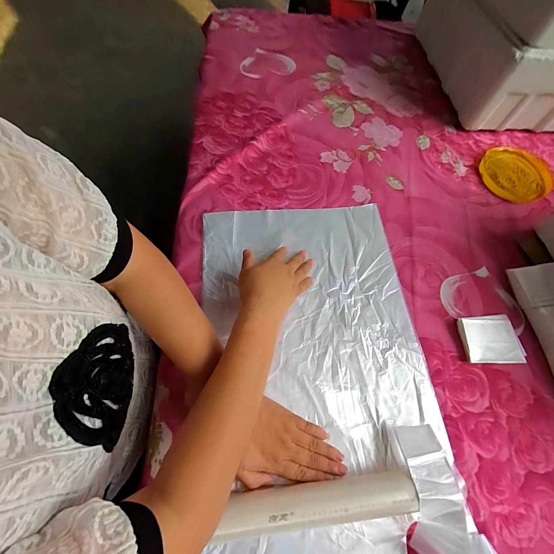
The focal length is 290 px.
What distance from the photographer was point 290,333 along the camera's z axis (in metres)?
0.421

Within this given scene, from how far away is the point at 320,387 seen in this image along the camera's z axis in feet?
1.267

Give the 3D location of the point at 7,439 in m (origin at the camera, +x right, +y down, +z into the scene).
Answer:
(-0.174, 0.105, 0.188)

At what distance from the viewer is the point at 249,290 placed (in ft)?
1.143

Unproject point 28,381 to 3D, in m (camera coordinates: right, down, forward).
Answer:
(-0.175, 0.074, 0.205)

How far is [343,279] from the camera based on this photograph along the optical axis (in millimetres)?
463

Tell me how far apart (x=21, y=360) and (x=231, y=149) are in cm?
48.4

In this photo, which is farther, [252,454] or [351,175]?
[351,175]

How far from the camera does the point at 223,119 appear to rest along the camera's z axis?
615mm

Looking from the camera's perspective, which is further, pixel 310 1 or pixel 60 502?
pixel 310 1

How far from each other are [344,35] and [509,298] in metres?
0.686

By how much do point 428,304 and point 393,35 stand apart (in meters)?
0.660

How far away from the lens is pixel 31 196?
0.678 feet

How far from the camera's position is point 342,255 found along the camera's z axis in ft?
1.578

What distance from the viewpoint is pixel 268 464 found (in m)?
0.332

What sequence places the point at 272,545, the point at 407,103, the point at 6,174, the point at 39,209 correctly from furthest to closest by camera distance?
the point at 407,103 → the point at 272,545 → the point at 39,209 → the point at 6,174

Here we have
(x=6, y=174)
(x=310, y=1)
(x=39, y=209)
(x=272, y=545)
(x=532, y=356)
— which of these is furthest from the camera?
(x=310, y=1)

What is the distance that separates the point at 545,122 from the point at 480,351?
0.540m

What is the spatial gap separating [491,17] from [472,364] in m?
0.922

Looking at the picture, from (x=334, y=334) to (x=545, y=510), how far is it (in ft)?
1.037

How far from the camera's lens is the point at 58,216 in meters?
0.224

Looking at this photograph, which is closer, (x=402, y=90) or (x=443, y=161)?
(x=443, y=161)

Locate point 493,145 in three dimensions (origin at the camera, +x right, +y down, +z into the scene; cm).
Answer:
(44.8, -27.1, 59.9)
